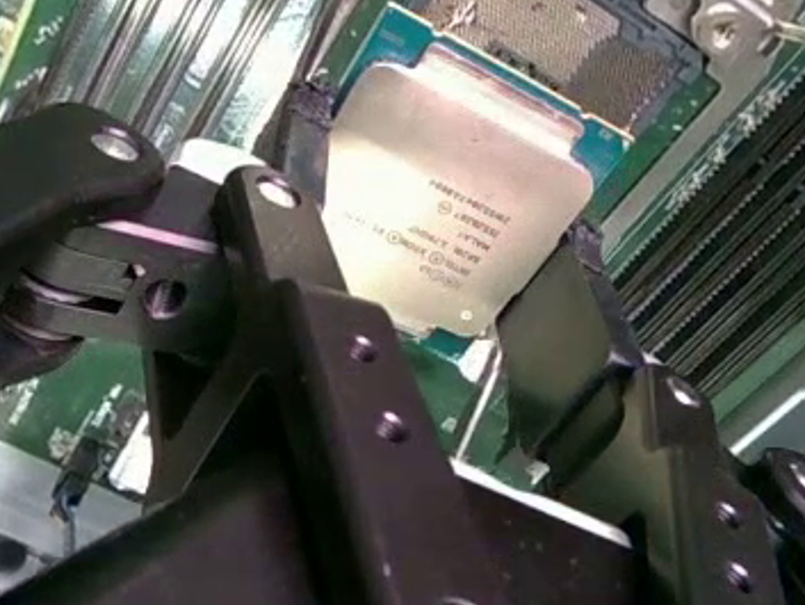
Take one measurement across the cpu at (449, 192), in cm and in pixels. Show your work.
Physical size ≈ 4.2 cm
Endpoints: (328, 124), (551, 250)
Size in the image = √((551 - 328)² + (250 - 124)²) = 256 px
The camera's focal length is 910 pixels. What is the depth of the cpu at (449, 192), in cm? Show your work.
Depth = focal length · physical size / size in the image = 910 · 4.2 / 256 = 14.9 cm
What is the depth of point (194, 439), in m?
0.101
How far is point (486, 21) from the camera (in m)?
0.162
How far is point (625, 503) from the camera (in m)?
0.102
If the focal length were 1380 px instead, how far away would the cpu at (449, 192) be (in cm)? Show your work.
Depth = focal length · physical size / size in the image = 1380 · 4.2 / 256 = 22.6 cm
